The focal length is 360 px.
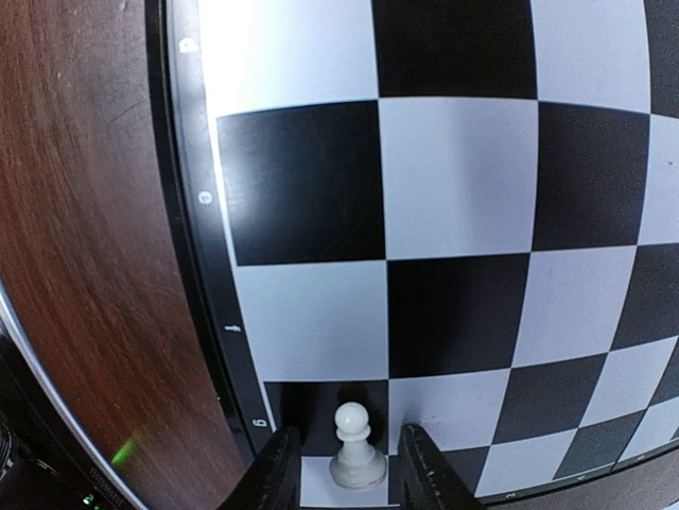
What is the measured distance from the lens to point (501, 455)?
95 millimetres

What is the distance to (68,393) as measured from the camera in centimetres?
12.0

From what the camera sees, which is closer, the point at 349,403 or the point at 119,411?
the point at 349,403

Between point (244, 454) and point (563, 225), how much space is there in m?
0.109

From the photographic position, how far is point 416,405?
0.284 feet

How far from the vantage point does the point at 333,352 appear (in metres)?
0.081

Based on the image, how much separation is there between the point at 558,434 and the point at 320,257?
9.5cm

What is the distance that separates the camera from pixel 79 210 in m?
0.089

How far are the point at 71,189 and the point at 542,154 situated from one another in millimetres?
125

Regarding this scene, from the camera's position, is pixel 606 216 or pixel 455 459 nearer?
pixel 606 216

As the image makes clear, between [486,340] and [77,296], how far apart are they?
12.7 cm

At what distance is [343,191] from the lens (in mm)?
68

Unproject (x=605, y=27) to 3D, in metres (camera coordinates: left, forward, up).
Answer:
(-0.055, 0.052, 0.048)

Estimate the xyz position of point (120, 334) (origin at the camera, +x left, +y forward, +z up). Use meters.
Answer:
(0.076, 0.104, -0.028)

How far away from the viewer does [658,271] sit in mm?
70

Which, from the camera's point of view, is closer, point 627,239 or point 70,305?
point 627,239

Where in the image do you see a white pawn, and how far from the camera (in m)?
(358, 460), 0.085 m

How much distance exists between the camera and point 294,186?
68 mm
